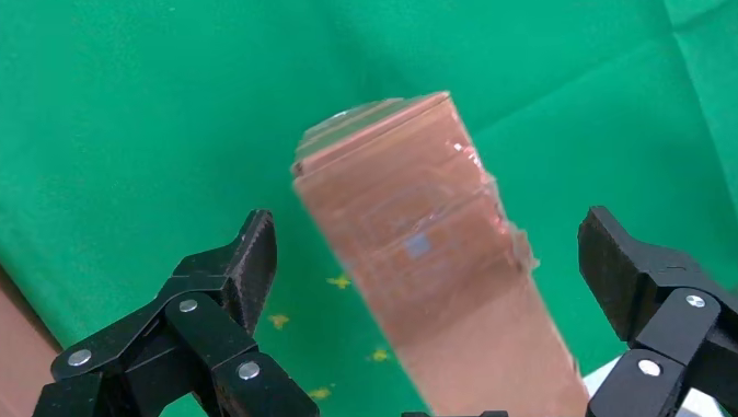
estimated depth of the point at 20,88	31.1 centimeters
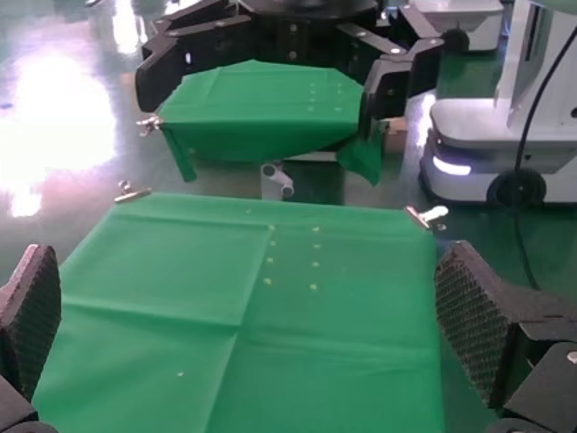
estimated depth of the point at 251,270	90.0 centimeters
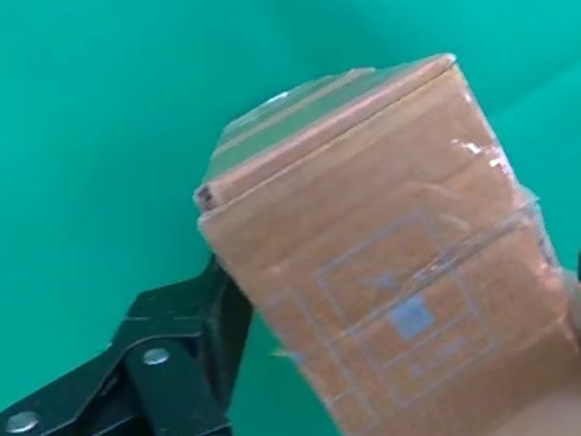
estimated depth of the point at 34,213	34.2 centimeters
